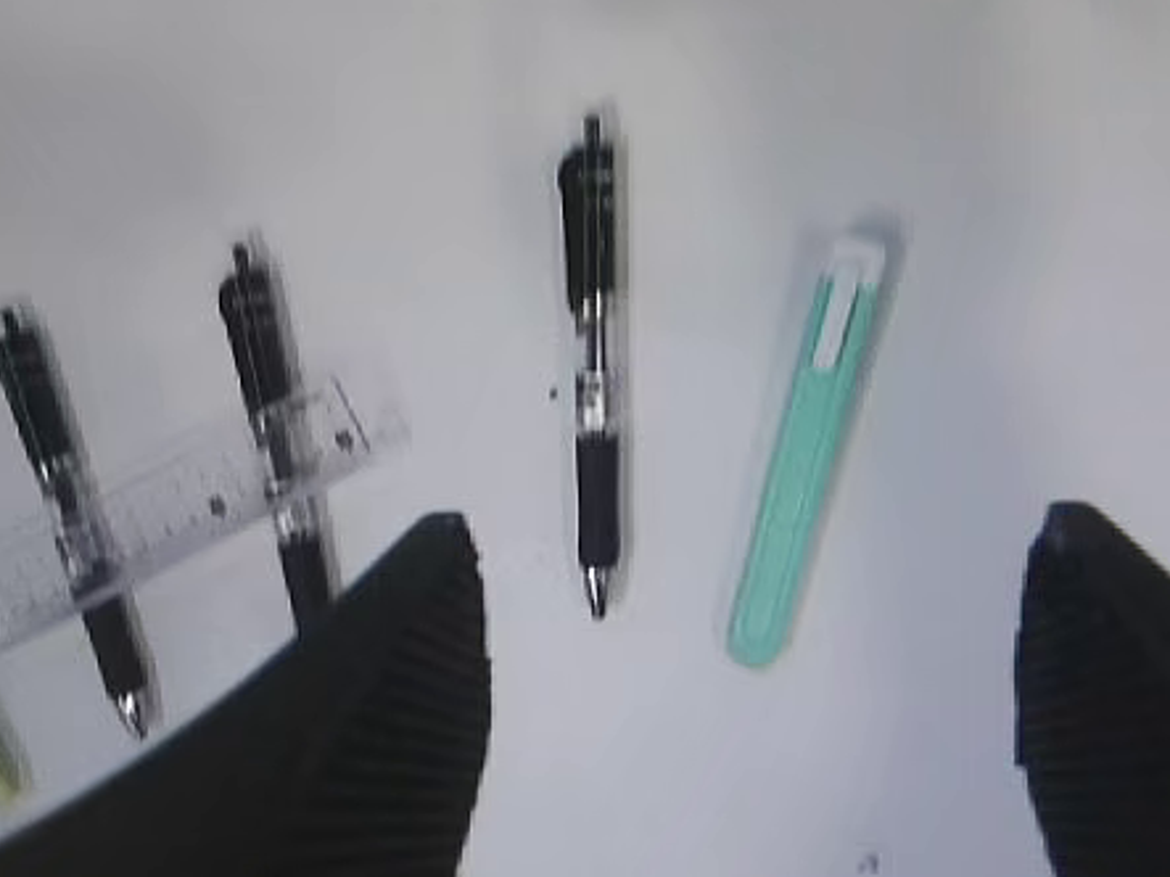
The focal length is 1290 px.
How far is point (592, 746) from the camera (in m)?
0.382
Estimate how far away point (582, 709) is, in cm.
38.2
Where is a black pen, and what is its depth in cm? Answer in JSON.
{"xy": [587, 167], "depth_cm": 35.8}
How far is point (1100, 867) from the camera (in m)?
0.098
